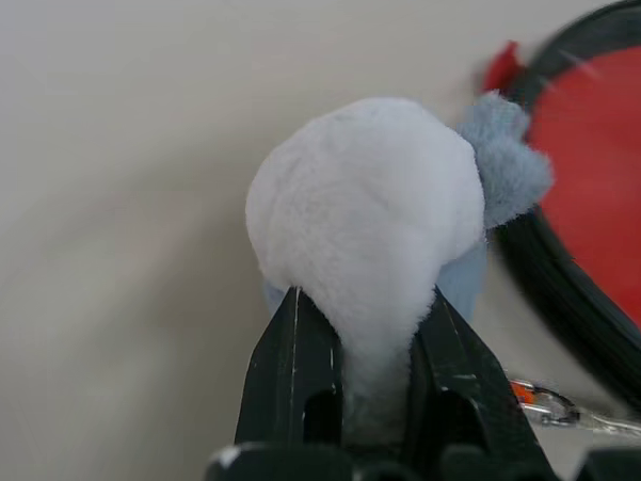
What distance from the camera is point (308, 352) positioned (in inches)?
2.48

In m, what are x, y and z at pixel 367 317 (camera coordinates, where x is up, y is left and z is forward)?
(-0.012, -0.007, 0.066)

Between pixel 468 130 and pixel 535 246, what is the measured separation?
0.06m

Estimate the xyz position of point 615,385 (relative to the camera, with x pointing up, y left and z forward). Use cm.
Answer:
(-4.5, -9.0, 12.7)

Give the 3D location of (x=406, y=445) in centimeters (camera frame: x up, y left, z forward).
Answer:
(-3.3, -1.4, 6.8)

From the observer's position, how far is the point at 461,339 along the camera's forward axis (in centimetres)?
6.5

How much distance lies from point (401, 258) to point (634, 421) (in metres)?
0.11

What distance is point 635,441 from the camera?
123 mm

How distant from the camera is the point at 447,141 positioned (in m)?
0.08

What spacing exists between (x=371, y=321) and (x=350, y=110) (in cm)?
4.4

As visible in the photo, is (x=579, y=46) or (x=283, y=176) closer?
(x=283, y=176)

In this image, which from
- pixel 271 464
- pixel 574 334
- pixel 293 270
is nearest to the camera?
pixel 271 464

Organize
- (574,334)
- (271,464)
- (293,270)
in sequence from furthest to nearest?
(574,334) > (293,270) > (271,464)

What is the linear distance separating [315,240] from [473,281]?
0.05 meters

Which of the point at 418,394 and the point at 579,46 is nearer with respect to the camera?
the point at 418,394

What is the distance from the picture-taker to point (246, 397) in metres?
0.06

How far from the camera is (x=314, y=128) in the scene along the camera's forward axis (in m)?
0.09

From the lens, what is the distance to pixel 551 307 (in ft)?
0.44

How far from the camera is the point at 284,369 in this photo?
0.202 ft

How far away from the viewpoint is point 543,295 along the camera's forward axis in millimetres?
137

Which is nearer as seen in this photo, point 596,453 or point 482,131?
point 596,453

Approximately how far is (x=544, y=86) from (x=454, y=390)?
15.8cm
